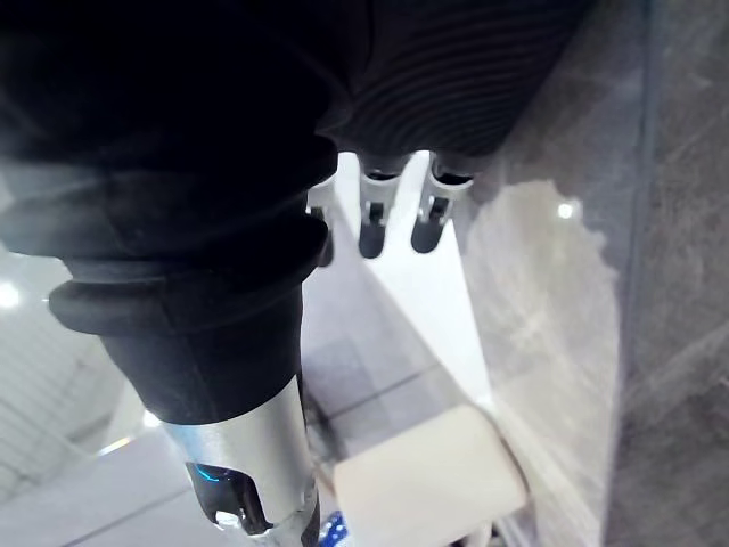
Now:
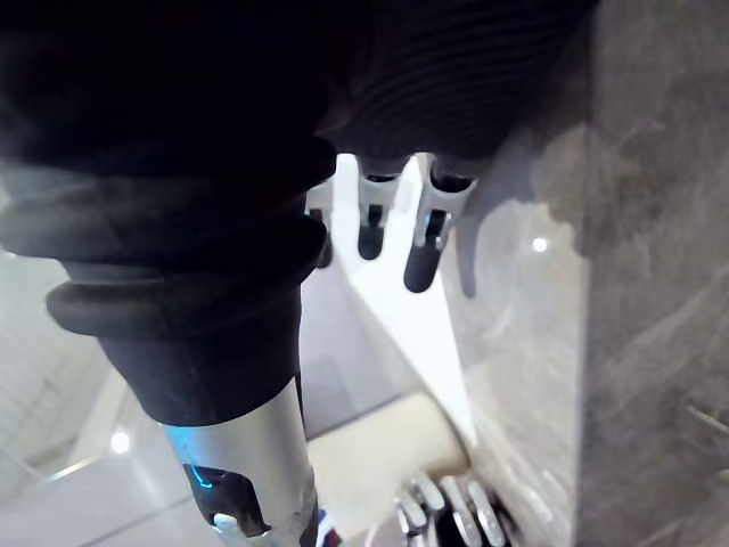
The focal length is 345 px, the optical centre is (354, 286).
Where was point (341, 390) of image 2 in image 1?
[361, 371]
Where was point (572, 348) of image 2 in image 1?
[610, 363]
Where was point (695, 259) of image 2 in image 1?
out of view
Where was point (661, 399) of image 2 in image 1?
[701, 406]
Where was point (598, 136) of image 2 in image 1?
[655, 145]
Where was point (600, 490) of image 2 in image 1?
[631, 493]
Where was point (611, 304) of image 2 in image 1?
[656, 320]
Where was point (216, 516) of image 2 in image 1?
on the gripper
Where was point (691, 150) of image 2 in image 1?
out of view
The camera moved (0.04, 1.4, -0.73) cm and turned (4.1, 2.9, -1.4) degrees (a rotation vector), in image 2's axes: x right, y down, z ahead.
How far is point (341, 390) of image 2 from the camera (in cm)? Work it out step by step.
Match in image 1: (361, 371)
Lens distortion: small
Corrected for the turn = (361, 371) rotated by (-4.1, -2.9, 1.4) degrees = (341, 398)
Disparity in y = 398 − 390 = 8 px, too small to triangulate
Depth by eye ≈ 73.7 cm
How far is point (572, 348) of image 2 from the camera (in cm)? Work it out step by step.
Match in image 1: (610, 363)
Lens distortion: small
Corrected for the turn = (610, 363) rotated by (-4.1, -2.9, 1.4) degrees = (586, 392)
Disparity in y = 392 − 348 = 44 px
Pixels from centre = 392 − 286 = 106 px
Depth = (focal length × move down − pixels from centre × move ahead) ÷ disparity = (345 × 1.4 − 106 × (-0.73)) ÷ 44 = (483 − (-77.38)) ÷ 44 = 560.38 ÷ 44 = 12.7 cm
